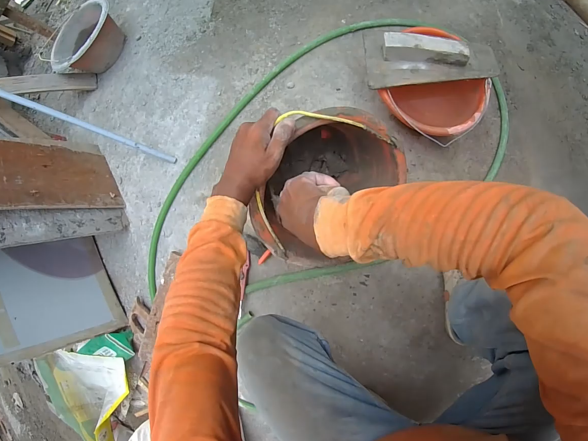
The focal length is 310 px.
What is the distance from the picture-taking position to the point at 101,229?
748mm

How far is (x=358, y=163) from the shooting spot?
64.1 centimetres

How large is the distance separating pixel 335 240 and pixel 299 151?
14.04 inches

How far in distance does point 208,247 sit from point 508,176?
70.5 cm

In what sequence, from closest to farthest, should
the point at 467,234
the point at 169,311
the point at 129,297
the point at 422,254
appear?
1. the point at 467,234
2. the point at 422,254
3. the point at 169,311
4. the point at 129,297

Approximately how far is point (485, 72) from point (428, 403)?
2.719ft

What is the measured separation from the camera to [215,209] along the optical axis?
0.401 metres

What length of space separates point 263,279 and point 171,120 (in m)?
0.527

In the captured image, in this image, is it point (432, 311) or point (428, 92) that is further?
point (432, 311)

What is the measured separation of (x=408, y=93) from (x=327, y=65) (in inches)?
10.99

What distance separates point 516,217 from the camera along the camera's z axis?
19.2 cm

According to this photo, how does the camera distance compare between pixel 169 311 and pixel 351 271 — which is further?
pixel 351 271

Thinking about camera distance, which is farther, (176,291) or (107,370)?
(107,370)

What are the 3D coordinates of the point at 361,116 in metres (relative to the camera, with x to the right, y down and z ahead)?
(0.106, -0.166, 0.468)

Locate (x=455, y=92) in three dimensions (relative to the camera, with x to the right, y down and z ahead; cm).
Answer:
(32.5, -26.2, 53.5)

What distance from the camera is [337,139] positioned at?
654 mm

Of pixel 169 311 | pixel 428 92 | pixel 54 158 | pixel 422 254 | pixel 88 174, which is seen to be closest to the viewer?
pixel 422 254

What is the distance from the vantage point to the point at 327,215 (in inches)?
13.24

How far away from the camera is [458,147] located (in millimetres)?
670

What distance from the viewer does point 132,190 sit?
0.863m

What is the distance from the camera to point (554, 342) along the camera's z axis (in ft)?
0.436

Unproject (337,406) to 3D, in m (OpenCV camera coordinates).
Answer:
(0.066, 0.306, 0.441)

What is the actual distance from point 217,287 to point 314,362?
24.5 cm
